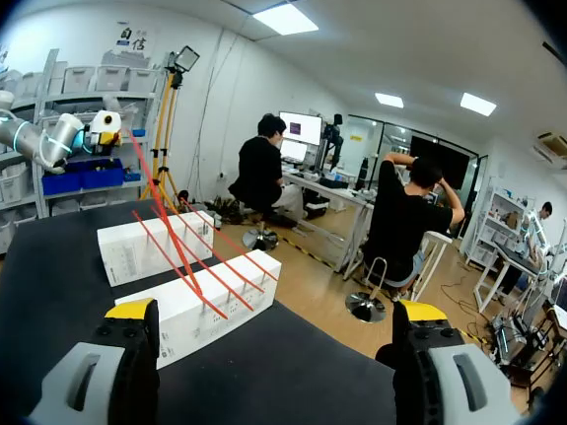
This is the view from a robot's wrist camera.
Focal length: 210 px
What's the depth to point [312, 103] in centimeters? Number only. 415
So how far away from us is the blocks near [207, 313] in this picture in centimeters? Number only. 25
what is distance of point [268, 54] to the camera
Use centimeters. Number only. 275
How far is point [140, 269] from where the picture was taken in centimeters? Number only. 36
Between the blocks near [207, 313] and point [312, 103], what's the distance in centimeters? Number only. 473
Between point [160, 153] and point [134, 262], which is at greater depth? point [160, 153]
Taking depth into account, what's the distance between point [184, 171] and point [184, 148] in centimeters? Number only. 30
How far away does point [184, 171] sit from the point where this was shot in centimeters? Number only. 248
